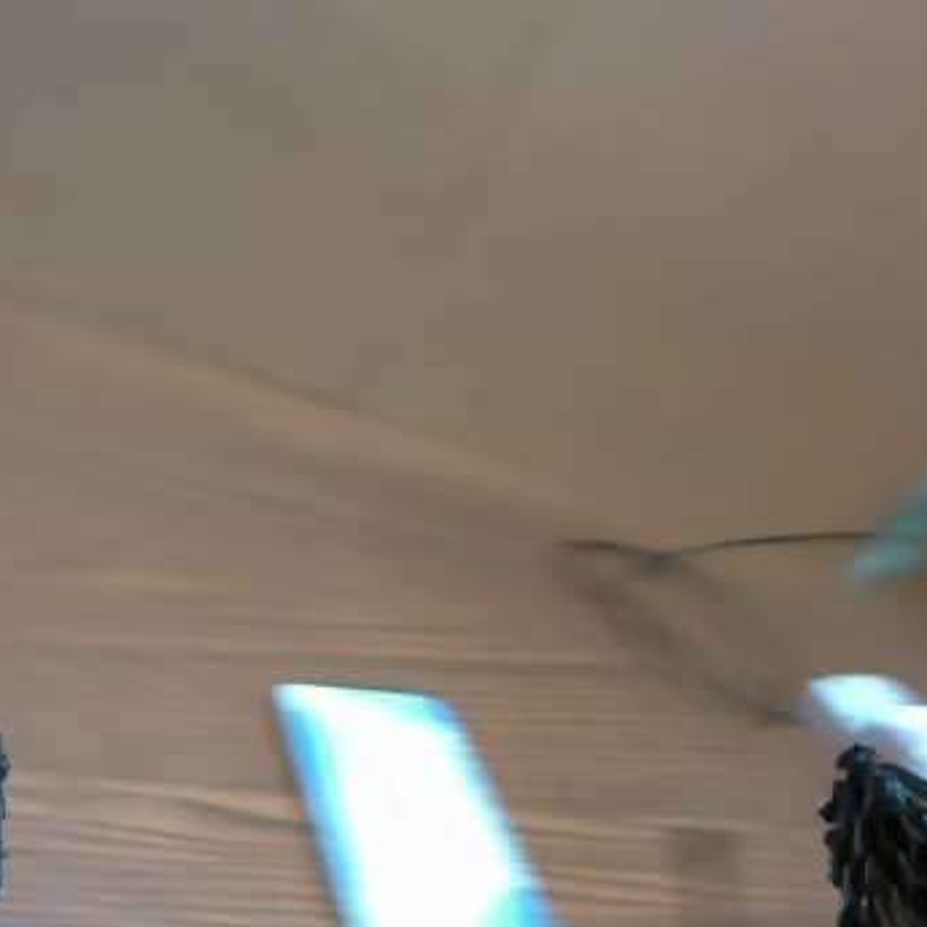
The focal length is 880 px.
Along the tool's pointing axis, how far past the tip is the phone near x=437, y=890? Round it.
0.16 metres

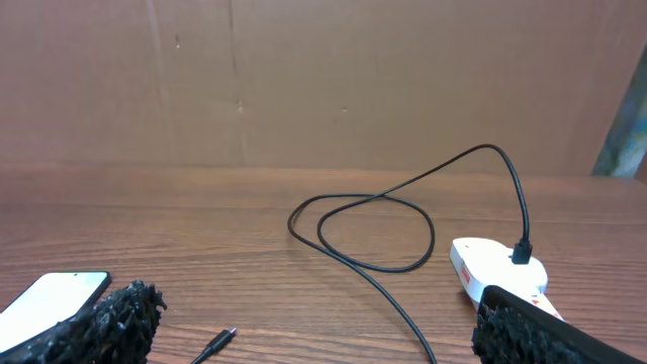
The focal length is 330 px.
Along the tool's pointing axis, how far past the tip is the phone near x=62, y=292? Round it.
0.18 metres

